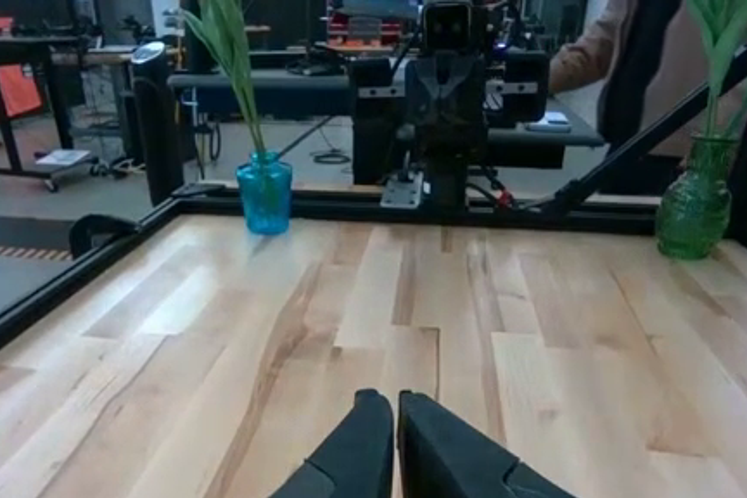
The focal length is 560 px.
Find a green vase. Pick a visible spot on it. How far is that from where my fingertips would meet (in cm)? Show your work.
Where the fingertips would meet: at (397, 414), depth ≈ 11.0 cm
Green vase: at (695, 204), depth ≈ 62.0 cm
Forward = object depth - fingertip depth = 62.0 - 11.0 = 51.0 cm
Right of the fingertips ≈ 38.1 cm
Down from the fingertips ≈ -14.4 cm
Straight-line distance = √(forward² + right² + down²) = √(51.0² + 38.1² + (-14.4)²) = 65.3 cm
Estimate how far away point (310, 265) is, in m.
0.620
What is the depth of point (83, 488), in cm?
32.6
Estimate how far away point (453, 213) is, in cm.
73.6
